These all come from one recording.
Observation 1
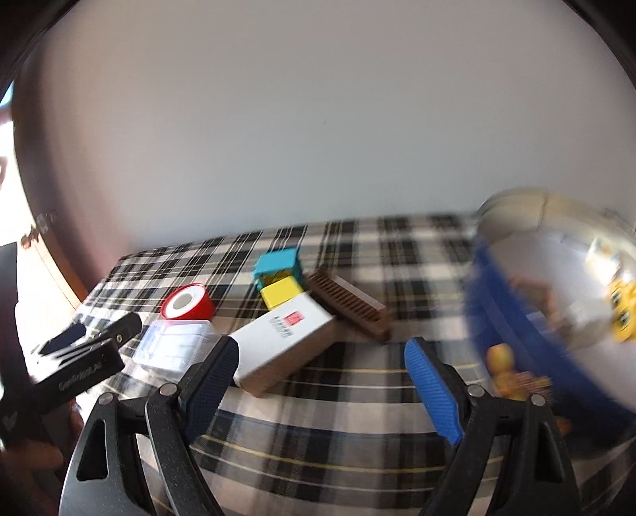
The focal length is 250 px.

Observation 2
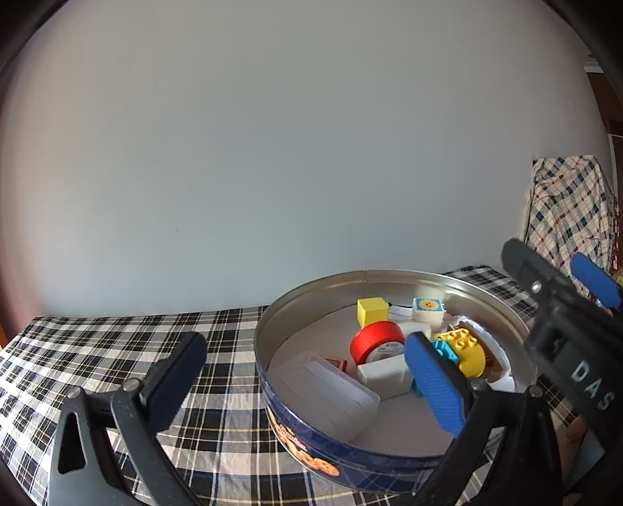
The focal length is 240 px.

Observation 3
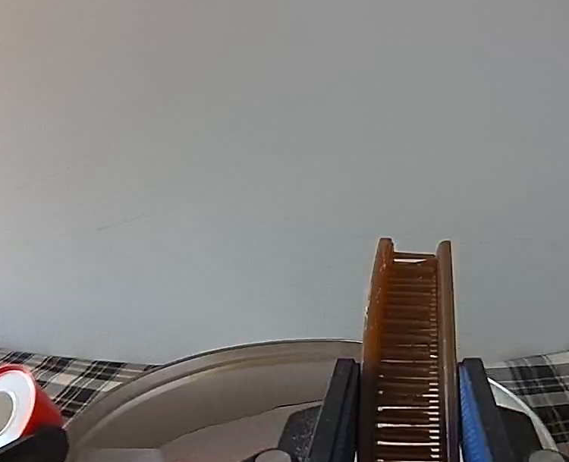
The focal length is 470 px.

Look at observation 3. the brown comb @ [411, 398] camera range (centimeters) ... 10
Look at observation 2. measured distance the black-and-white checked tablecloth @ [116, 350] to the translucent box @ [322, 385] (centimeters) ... 31
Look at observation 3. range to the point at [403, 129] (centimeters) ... 37
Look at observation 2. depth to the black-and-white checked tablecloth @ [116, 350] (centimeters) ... 25
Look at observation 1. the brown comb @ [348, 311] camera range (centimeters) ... 17
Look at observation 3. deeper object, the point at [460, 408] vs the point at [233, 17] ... point at [233, 17]
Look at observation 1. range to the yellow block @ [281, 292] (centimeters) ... 19
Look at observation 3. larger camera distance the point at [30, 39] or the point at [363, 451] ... point at [30, 39]
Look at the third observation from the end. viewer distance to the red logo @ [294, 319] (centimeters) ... 16
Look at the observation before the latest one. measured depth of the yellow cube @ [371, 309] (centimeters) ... 24
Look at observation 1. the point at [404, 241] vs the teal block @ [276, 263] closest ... teal block @ [276, 263]
